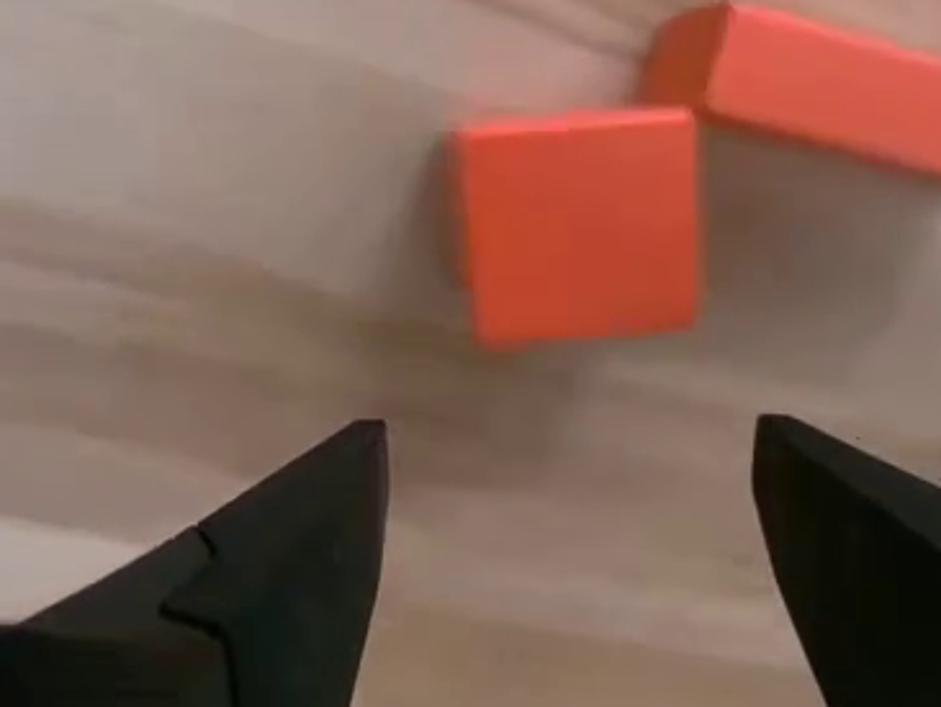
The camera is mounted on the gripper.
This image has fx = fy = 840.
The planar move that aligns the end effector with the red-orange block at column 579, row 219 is 1 millimetre to the left and 28 millimetres up.
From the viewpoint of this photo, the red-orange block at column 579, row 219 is 108 millimetres away.
